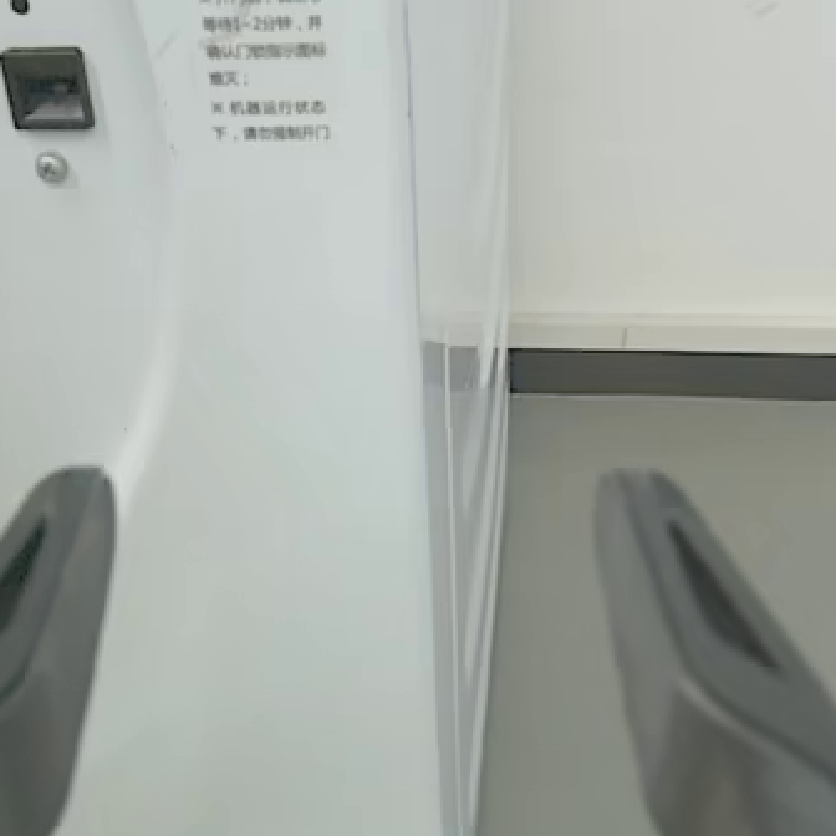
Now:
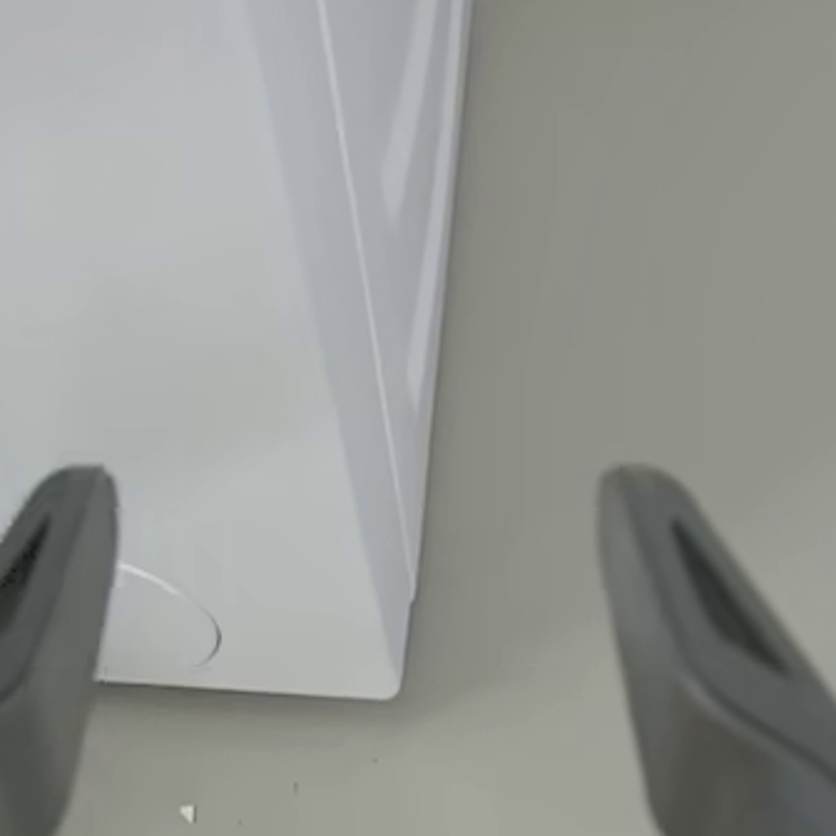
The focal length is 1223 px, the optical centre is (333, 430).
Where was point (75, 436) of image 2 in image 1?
[257, 823]
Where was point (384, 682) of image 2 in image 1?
out of view
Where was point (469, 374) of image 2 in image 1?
[507, 789]
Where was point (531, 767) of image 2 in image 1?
out of view
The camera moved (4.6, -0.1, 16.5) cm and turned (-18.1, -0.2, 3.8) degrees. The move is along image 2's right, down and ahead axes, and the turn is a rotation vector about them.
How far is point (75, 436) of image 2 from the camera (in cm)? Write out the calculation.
In image 1: (257, 823)
Lens distortion: small
With the camera's turn undone = (257, 823) rotated by (18.1, 0.2, -3.8) degrees = (277, 428)
Parallax in x = 277 - 75 = 202 px
Pixels from centre = 277 - 333 = -56 px
Depth = (focal length * move right - pixels from centre * move ahead) / parallax = (1223 * 4.6 - (-56) * 16.5) / 202 = (5625.8 - (-924)) / 202 = 6549.8 / 202 = 32.4 cm
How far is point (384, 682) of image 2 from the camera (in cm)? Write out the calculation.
In image 1: out of view, so can't triangulate
Depth ~ 43.7 cm
